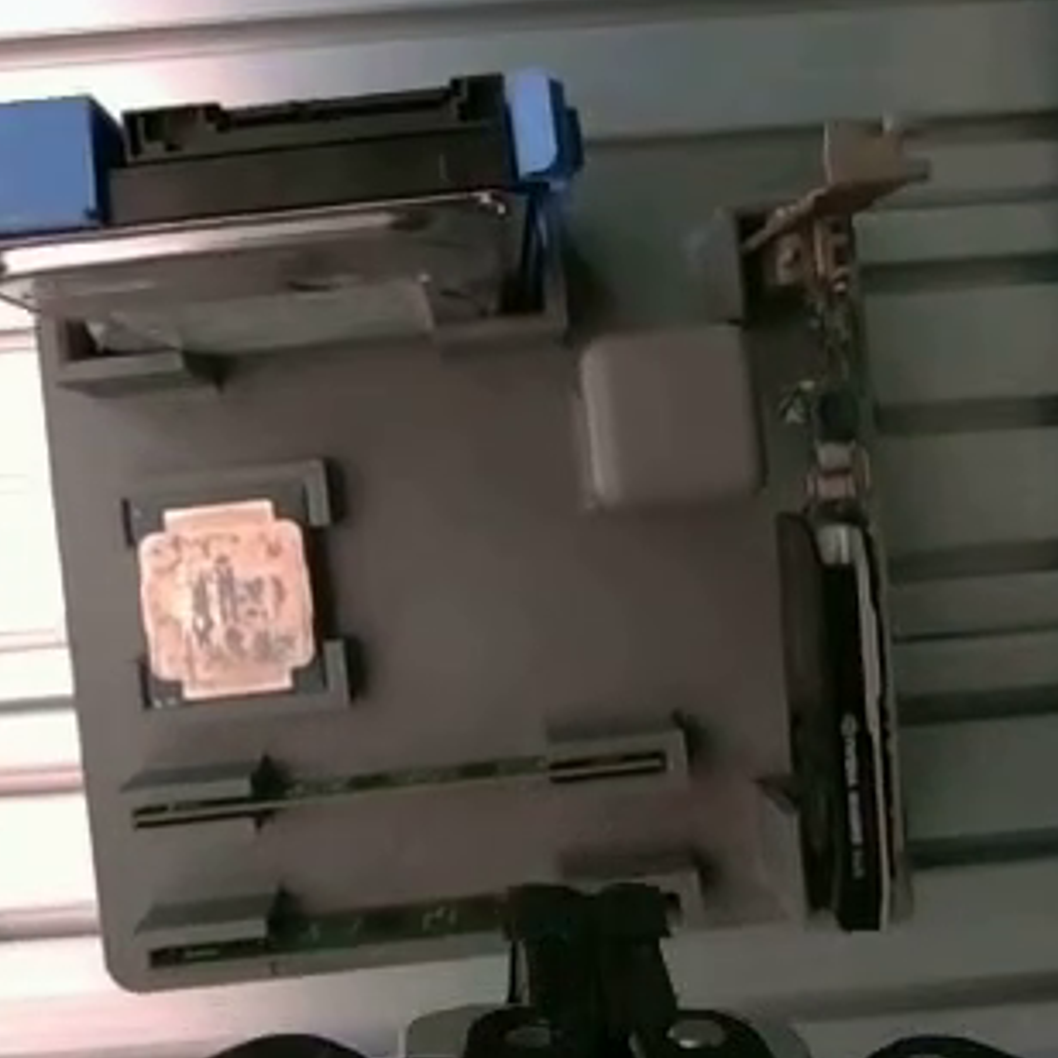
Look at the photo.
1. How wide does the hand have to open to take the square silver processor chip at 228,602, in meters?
0.044 m.
